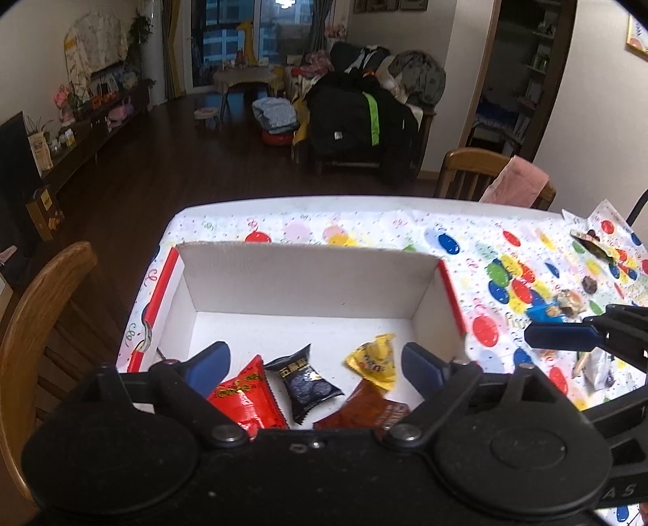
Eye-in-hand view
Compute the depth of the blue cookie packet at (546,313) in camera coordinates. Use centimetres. The blue cookie packet at (546,313) sits about 36 centimetres away.
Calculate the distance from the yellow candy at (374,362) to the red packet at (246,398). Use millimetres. roughly 135 millimetres
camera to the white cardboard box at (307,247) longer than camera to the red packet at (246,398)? yes
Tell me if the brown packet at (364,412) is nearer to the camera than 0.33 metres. yes
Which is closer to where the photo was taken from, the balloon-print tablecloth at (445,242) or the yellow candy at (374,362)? The yellow candy is in front.
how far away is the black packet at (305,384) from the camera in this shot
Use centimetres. About 27 centimetres.
